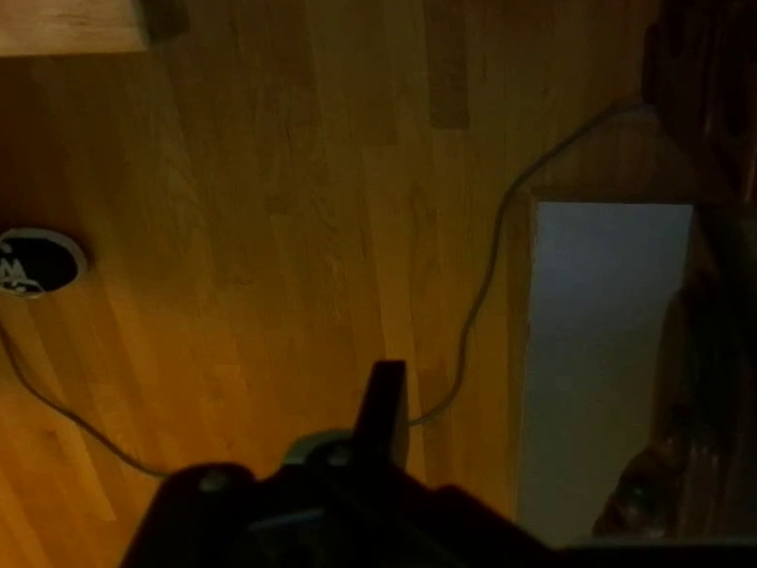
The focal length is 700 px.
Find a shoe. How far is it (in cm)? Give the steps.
Position in the image: (35, 260)
Edges: (24, 228), (35, 296)
Size in pixels = sqrt((35 - 24)^2 + (296 - 228)^2) = 69 px
Real size: about 12.3 cm
Distance = focal length * real size / size in pixels = 700 * 12.3 / 69 = 124.8 cm
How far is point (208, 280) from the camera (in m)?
1.25
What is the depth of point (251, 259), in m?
1.22
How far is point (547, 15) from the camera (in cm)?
95.4
